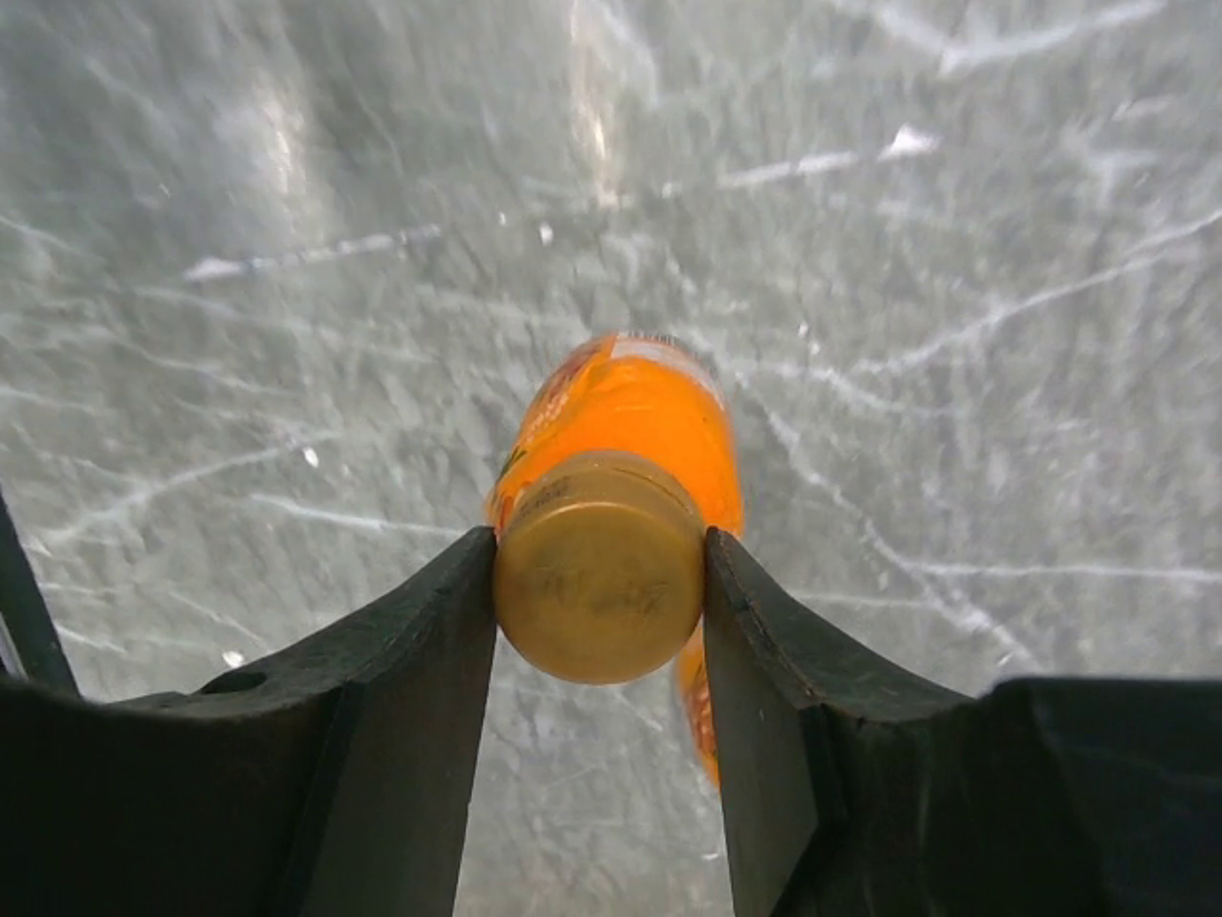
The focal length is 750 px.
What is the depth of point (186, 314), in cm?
31.4
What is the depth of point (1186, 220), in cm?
34.3
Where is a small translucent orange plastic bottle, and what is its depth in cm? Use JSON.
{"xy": [617, 476], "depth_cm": 13.7}
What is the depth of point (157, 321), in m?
0.31
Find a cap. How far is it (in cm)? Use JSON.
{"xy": [600, 554], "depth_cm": 13.2}
